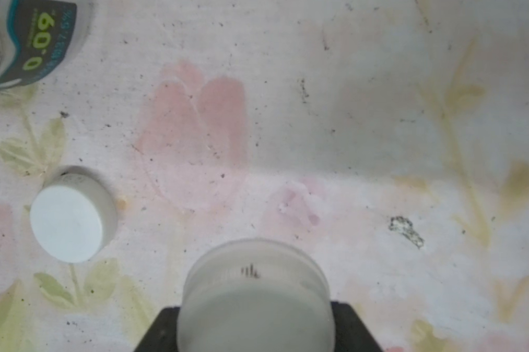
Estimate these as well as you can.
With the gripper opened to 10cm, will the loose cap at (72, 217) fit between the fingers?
yep
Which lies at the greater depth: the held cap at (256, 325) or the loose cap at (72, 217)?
the loose cap
